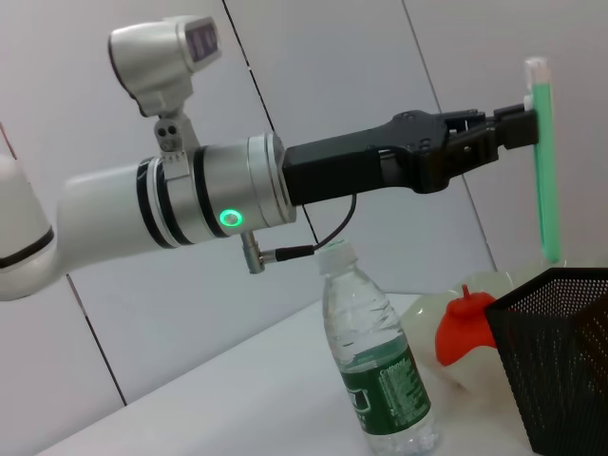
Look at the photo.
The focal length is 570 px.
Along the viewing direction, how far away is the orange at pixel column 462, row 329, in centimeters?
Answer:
around 52.8 cm
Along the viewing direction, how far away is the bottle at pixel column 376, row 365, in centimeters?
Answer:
around 43.4 cm
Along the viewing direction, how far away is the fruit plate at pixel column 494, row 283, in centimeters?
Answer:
around 62.4 cm
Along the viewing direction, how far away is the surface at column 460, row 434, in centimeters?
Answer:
around 45.9 cm
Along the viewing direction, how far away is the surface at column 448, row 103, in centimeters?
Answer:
around 66.1 cm
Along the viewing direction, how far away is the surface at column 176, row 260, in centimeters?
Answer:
around 93.3 cm
